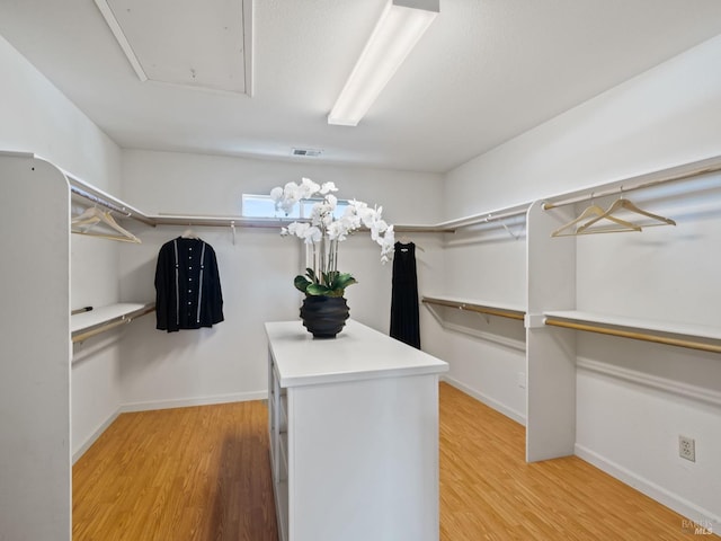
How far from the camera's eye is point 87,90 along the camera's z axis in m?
2.37

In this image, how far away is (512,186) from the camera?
3.36 meters

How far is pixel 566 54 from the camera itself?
2.01 m

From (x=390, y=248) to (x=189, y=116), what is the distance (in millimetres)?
1998

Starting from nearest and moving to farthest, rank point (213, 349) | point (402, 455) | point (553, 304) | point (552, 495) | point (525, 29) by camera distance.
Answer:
point (402, 455) → point (525, 29) → point (552, 495) → point (553, 304) → point (213, 349)

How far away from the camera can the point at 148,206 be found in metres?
3.58

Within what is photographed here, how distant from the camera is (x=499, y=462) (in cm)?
253

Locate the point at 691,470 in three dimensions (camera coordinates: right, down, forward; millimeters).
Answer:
(1761, 1065, 1957)

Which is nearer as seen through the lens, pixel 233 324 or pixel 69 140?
pixel 69 140

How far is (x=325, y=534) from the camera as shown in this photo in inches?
51.9

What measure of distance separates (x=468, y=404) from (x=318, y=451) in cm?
273

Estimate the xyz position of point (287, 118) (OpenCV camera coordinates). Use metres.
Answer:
(-0.57, -1.18, 2.86)

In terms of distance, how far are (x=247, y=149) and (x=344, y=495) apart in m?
3.16

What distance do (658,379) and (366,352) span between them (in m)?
1.79

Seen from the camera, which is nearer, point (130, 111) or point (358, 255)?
point (130, 111)

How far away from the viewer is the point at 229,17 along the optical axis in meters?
1.65

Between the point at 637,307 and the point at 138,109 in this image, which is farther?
the point at 138,109

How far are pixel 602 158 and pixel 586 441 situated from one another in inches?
76.6

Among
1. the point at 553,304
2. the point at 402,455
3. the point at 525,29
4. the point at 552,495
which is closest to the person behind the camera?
the point at 402,455

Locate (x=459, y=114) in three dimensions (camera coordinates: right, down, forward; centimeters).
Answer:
(75, -119, 280)

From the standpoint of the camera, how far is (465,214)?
4.07 meters

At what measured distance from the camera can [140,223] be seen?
11.5ft

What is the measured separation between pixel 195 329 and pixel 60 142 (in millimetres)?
1900
